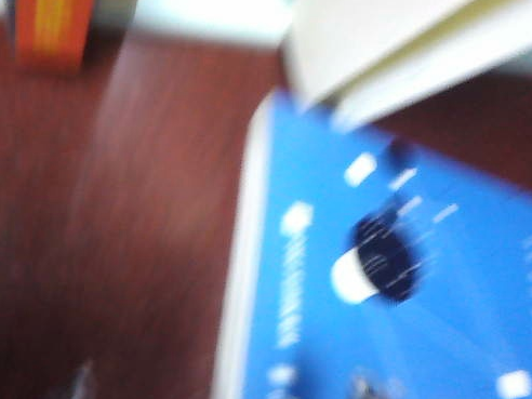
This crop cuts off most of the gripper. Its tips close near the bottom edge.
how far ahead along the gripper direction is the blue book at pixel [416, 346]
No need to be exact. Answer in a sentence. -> Along the tool axis, the blue book at pixel [416, 346] sits beyond the tool tip by 6 centimetres.
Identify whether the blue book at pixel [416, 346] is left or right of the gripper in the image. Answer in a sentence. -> In the photo, the blue book at pixel [416, 346] is found to the right of the gripper.
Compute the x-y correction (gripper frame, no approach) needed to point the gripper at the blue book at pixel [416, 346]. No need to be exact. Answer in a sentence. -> The in-plane displacement from the gripper axis to the blue book at pixel [416, 346] amounts to 6 centimetres right and 5 centimetres down.
